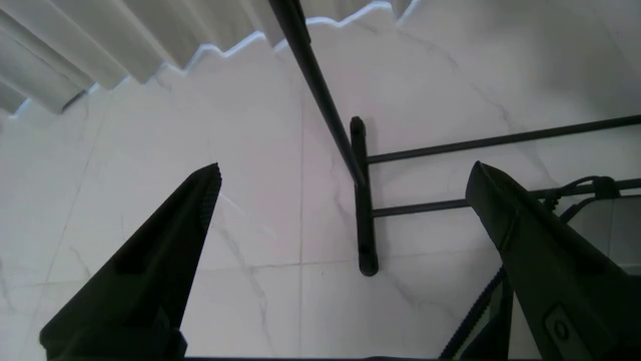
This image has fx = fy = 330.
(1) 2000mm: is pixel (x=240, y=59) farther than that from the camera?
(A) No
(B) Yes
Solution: (A)
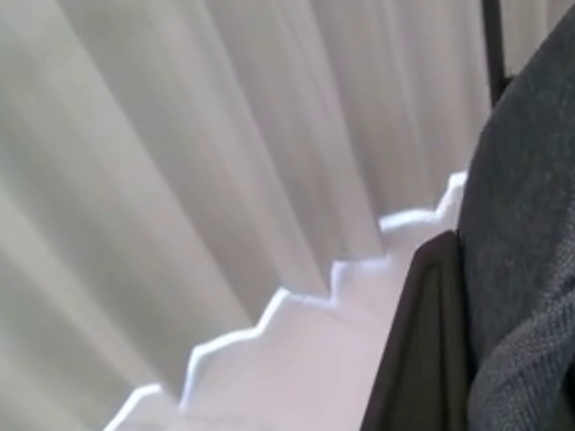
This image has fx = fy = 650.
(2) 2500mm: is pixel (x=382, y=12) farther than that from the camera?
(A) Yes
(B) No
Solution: (B)
